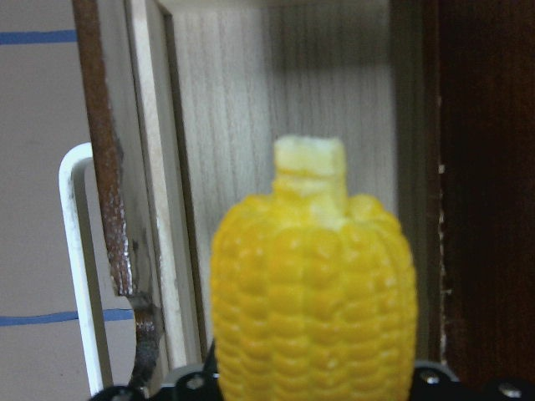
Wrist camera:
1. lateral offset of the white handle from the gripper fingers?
Roughly 4.2 inches left for the white handle.
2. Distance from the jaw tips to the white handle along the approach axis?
It's 1.4 inches.
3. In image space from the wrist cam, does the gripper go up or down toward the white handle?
Shift up, then it points at the white handle.
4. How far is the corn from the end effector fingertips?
Approximately 2.9 inches.
